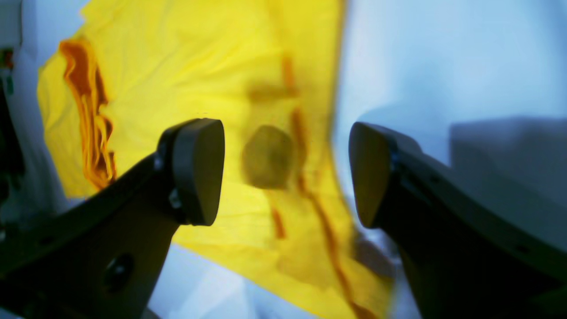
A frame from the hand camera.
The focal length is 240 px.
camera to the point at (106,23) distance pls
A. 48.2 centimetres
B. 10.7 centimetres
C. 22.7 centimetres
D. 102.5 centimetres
C

